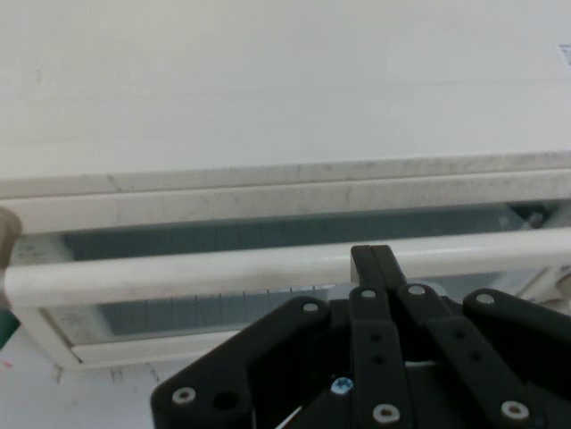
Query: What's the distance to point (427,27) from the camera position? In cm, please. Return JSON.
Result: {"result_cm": 33.7}
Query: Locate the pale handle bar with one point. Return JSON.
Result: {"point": [224, 269]}
